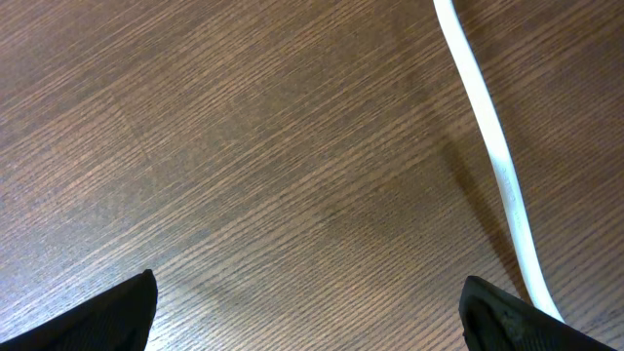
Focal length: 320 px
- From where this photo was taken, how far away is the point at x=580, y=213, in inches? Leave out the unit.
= 5.8
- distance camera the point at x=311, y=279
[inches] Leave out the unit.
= 6.2
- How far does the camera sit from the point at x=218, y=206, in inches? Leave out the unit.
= 6.8
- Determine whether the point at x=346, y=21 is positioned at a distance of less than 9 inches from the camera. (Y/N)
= Y
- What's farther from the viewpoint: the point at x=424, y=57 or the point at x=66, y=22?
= point at x=66, y=22
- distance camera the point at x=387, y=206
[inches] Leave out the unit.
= 6.3
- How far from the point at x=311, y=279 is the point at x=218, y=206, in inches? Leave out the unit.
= 2.5
